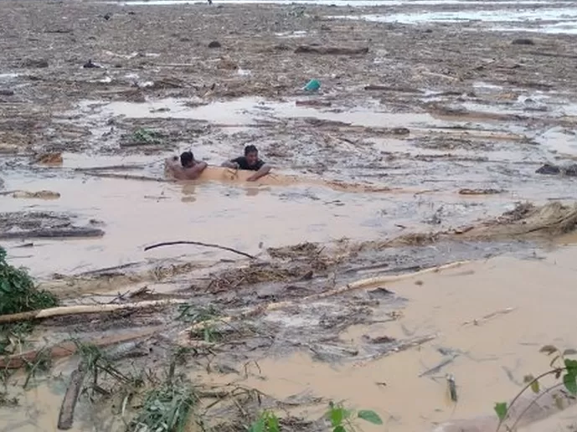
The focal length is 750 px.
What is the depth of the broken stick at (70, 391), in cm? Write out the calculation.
Opposite edges: (81, 362), (62, 430)
Physical size ≈ 41.7 cm
Apparent size = √((81 − 62)² + (430 − 362)²) = 71 px
Depth = focal length × physical size / apparent size = 750 × 41.7 / 71 = 440.5 cm
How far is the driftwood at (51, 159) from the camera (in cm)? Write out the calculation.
Opposite edges: (35, 159), (63, 158)
Physical size ≈ 38.1 cm
Apparent size = √((63 − 35)² + (159 − 158)²) = 28 px
Depth = focal length × physical size / apparent size = 750 × 38.1 / 28 = 1020.5 cm
